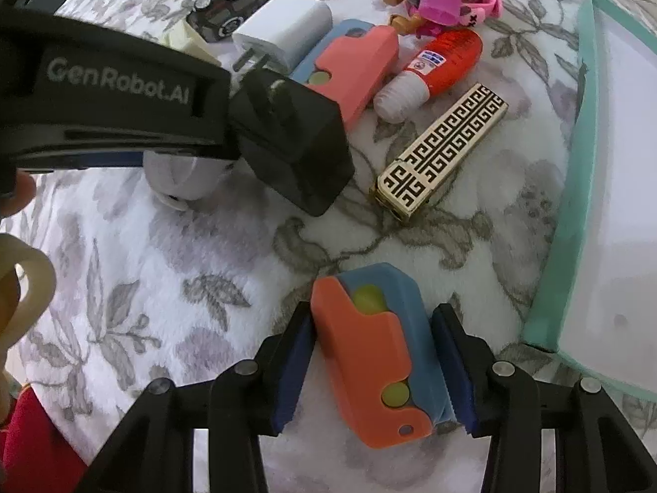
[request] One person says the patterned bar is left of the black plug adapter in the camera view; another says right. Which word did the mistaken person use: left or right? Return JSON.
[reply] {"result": "left"}
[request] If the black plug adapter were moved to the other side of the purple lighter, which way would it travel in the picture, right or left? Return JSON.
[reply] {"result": "right"}
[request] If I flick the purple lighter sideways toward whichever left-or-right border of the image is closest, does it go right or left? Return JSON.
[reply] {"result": "right"}
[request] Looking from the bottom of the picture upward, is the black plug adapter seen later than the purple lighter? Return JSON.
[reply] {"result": "no"}
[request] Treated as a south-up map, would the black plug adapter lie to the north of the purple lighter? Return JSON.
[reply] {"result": "yes"}
